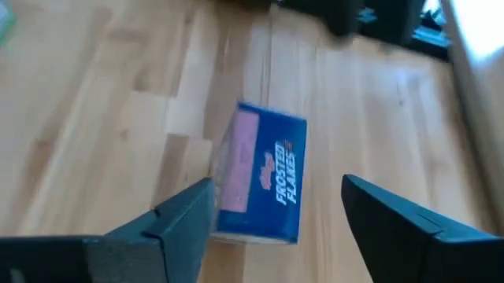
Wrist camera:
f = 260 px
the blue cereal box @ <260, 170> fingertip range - 0.026 m
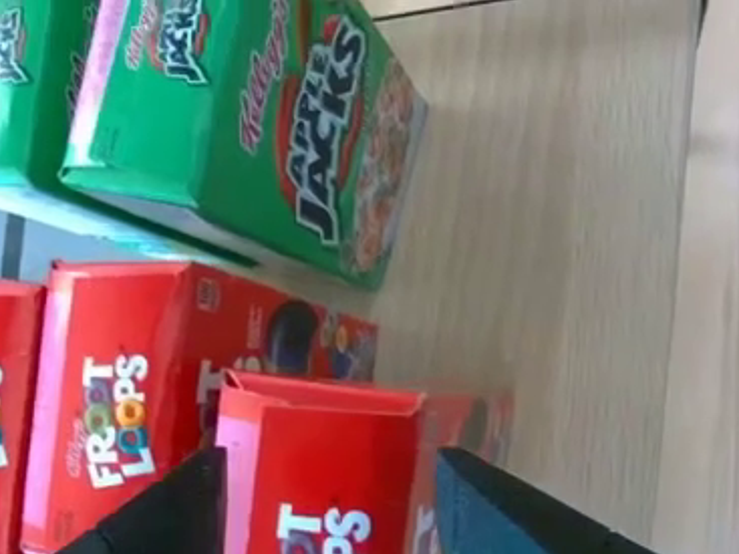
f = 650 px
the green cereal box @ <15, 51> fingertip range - 0.133 m
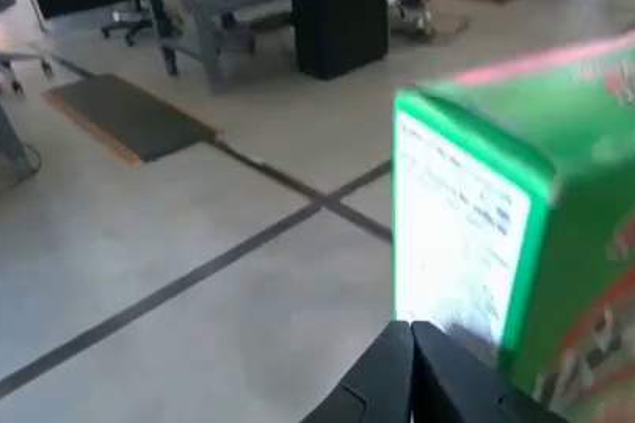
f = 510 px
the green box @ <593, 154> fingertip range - 0.057 m
